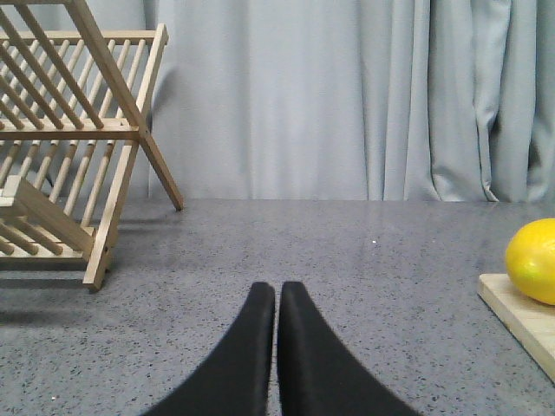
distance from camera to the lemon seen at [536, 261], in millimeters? 313 millimetres
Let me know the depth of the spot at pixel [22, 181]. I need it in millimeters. 305 millimetres
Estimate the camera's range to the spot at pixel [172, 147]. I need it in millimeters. 705 millimetres
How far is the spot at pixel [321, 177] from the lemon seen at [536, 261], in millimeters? 418 millimetres
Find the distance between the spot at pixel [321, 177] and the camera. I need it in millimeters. 708 millimetres
